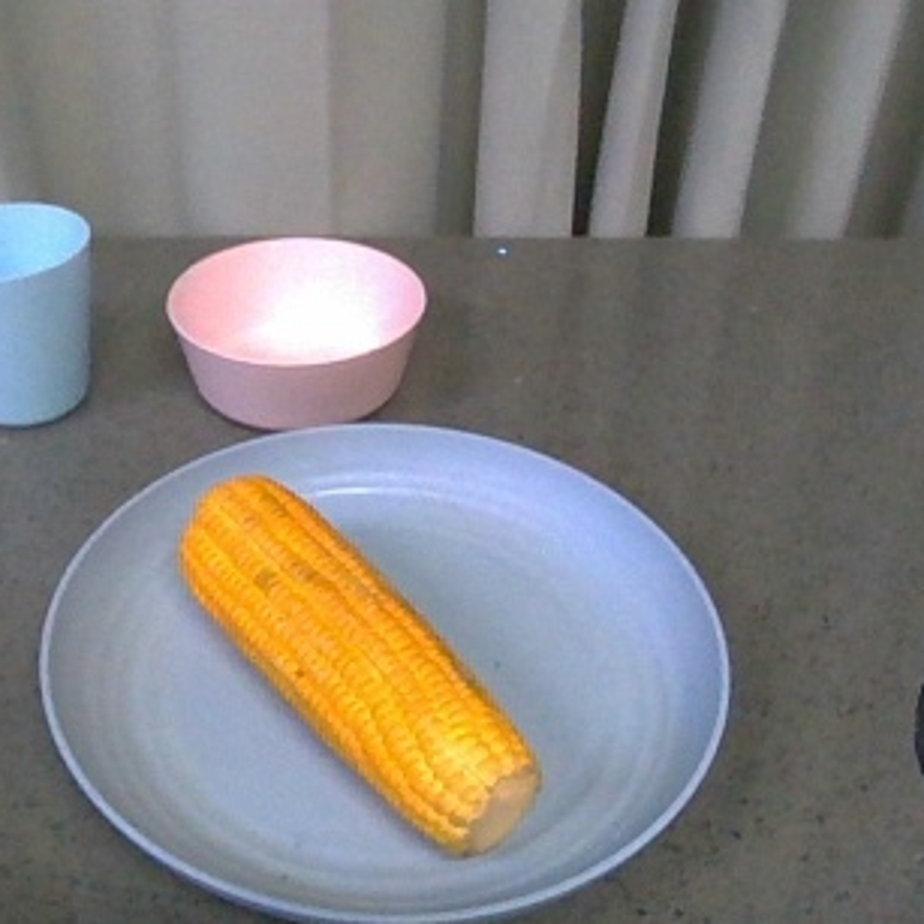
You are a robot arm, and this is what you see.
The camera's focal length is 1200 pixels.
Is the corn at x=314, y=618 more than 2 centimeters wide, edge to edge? Yes.
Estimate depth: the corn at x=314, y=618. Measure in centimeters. 37.8 centimeters.
